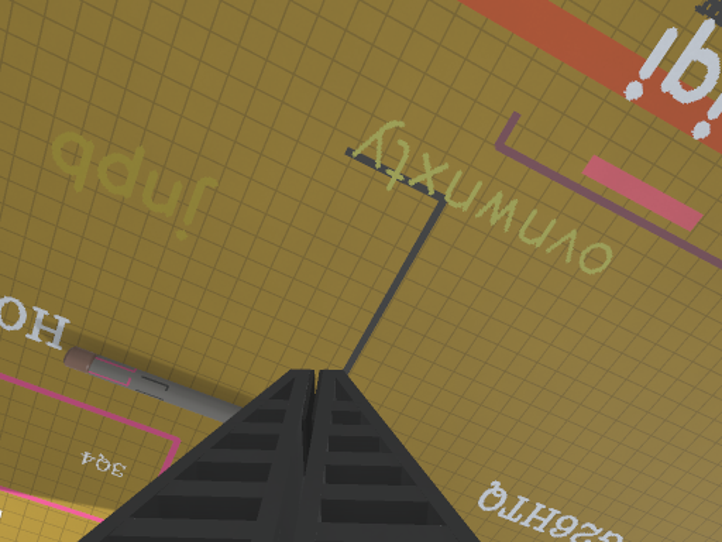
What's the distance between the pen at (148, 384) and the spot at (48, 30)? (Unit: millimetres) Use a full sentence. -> The Euclidean distance from the pen at (148, 384) to the spot at (48, 30) measures 115mm.
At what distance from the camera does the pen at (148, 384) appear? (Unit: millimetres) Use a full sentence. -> The pen at (148, 384) is at a depth of 178mm.
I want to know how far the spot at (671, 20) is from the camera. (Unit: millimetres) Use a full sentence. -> From the lens, the spot at (671, 20) is about 139mm away.
